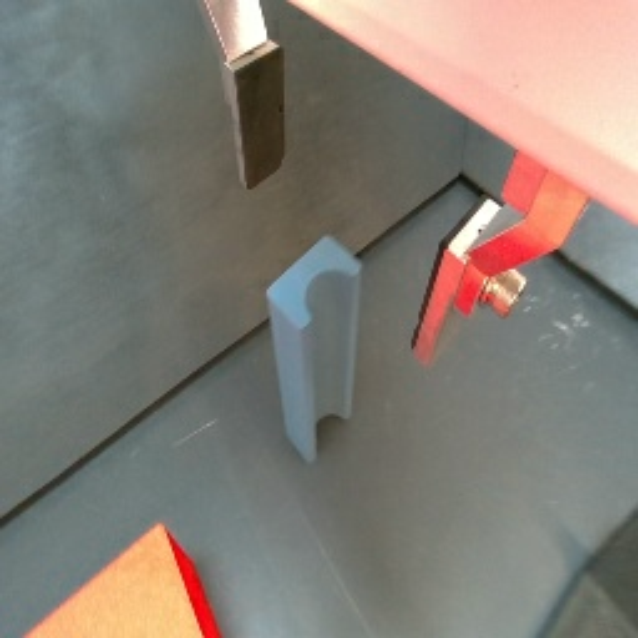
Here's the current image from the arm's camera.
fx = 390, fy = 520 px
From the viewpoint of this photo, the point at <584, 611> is 19.0 centimetres away.
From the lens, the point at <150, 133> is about 24.3 centimetres away.
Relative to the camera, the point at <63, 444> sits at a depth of 23.1 centimetres.
